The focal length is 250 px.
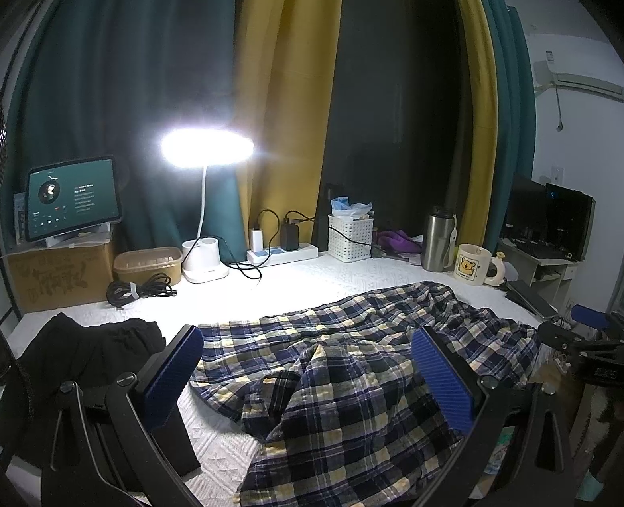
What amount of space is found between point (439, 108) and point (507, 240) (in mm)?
820

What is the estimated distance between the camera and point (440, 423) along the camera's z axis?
7.25 inches

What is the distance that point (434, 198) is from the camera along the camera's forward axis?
0.868 metres

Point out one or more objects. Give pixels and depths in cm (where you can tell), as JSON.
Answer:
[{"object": "lit desk lamp", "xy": [205, 152], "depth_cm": 37.3}, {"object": "white table", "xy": [293, 280], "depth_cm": 53.9}, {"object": "black garment", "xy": [75, 353]}]

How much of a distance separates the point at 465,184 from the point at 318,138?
621mm

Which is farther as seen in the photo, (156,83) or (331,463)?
(156,83)

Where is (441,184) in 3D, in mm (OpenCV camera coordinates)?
(520, -278, 857)

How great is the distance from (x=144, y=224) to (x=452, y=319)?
662 millimetres

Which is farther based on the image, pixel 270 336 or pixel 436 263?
pixel 436 263

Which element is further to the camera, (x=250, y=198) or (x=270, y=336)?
(x=250, y=198)

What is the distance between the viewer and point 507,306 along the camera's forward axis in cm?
41.1

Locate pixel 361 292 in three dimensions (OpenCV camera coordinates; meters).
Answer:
(0.101, 0.081, 0.493)

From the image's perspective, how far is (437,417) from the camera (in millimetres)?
191

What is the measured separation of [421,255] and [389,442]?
1.738 ft

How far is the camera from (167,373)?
69mm

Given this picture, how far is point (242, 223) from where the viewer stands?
0.560 m

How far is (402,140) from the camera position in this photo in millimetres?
757

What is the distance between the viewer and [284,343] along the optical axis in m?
0.323
